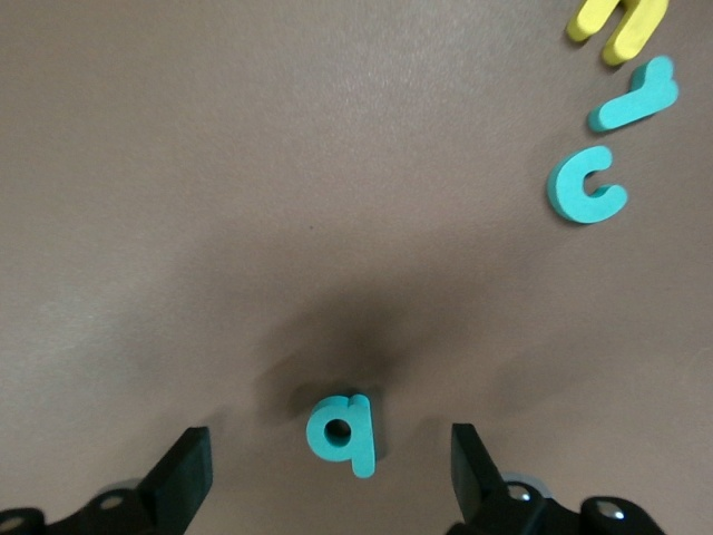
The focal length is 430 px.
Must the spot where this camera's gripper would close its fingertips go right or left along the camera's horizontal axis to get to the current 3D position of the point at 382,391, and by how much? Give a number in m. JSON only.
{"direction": "right", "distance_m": 0.019}

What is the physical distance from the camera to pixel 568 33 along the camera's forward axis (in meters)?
0.142

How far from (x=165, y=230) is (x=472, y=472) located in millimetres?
130

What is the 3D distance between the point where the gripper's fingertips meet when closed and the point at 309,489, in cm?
3.2

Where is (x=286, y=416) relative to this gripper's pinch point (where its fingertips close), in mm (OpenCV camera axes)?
(-19, -5, 6)

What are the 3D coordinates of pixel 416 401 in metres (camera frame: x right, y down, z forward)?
(0.022, 0.051, 0.169)

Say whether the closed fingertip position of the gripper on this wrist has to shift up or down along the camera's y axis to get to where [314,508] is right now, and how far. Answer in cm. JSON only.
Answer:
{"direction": "down", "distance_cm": 3.6}

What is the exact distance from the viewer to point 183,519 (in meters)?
0.127

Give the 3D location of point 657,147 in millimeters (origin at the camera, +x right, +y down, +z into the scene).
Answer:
(104, -44, 150)

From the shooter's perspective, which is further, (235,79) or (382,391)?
(382,391)

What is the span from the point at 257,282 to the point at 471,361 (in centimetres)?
8.6

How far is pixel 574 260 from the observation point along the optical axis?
15.8 cm

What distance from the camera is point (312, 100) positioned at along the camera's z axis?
14.7 cm

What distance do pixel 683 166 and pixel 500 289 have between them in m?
0.076

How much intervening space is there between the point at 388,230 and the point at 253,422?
0.093m

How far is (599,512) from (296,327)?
108 millimetres

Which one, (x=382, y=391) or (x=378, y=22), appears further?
(x=382, y=391)

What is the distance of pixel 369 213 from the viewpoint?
0.507 feet

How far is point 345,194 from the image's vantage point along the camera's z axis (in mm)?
153

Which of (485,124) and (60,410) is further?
(60,410)

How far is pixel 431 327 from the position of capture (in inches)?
6.42

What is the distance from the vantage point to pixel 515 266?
0.519 feet

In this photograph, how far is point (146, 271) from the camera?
0.159m

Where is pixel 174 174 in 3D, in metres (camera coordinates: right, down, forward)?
(-0.066, -0.035, 0.152)

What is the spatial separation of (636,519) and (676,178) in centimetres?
11.7
